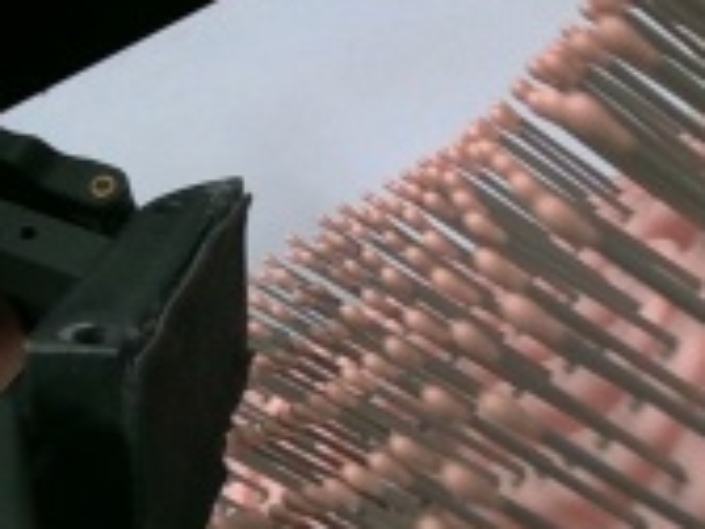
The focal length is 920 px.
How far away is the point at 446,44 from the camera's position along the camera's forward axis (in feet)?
1.261

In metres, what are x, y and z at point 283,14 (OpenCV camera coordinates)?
(-0.034, -0.124, 0.447)

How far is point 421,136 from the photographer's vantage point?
1.146ft

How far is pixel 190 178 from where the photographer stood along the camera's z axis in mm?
384

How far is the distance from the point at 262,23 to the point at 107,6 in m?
0.639

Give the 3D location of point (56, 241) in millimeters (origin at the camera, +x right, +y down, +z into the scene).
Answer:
(-55, -5, 174)

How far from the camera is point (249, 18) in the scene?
1.493ft

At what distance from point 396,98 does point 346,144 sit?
3.0 cm

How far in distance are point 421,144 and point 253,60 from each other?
0.395 feet

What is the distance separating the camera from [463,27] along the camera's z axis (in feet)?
1.273

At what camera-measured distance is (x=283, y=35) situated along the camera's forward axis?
0.433 meters

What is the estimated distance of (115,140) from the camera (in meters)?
0.416

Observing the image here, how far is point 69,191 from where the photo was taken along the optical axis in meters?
0.179

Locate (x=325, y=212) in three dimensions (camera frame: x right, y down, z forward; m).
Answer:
(-0.009, -0.020, 0.339)

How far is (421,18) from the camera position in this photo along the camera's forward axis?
1.320 feet
